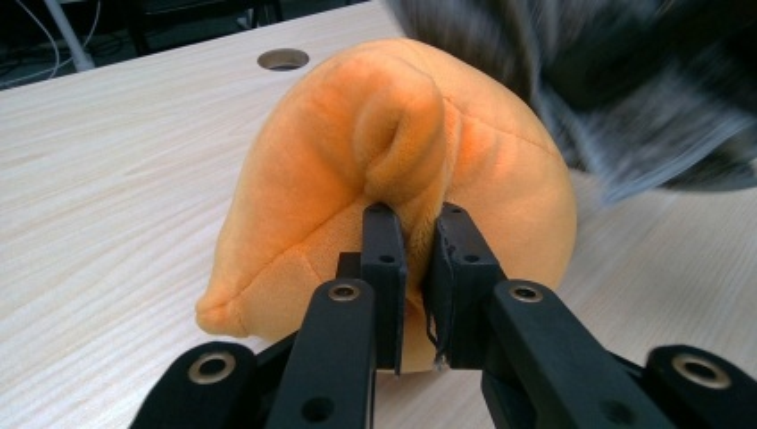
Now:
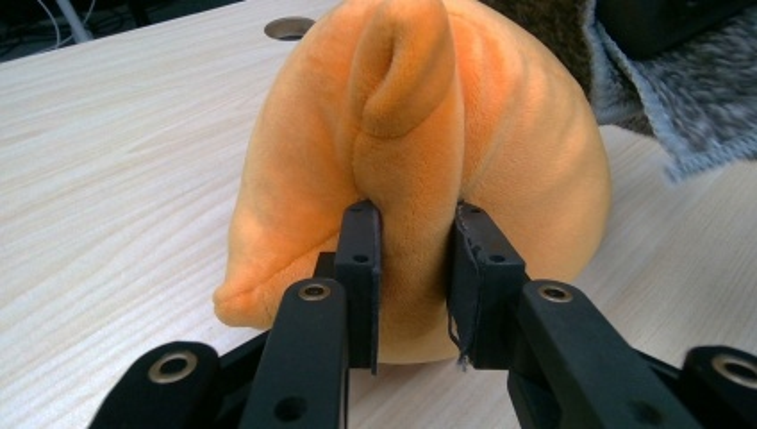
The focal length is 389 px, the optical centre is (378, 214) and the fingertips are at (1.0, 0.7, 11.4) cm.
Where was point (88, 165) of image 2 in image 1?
[87, 186]
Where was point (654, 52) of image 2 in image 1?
[592, 104]
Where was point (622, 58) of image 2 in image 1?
[566, 110]
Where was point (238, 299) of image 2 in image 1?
[214, 312]
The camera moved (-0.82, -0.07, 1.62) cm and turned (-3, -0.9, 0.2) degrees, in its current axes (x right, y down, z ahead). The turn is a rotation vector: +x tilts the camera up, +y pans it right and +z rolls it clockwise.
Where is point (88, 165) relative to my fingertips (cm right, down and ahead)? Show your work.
Match in image 1: (87, 186)
Lens distortion: small
Without the rotation = (87, 186) rotated by (3, 0.9, -0.2) degrees = (95, 167)
Parallax in x = 95 − 88 = 7 px, too small to triangulate
Depth ≈ 22.9 cm
Right of the camera ≈ -17.3 cm
Down from the camera ≈ -2.9 cm
Offset = (right, down, depth) − fingertips = (-17.3, -2.9, 22.9) − (1.0, 0.7, 11.4) = (-18.3, -3.6, 11.5) cm
Is that point where the fingertips would close? no
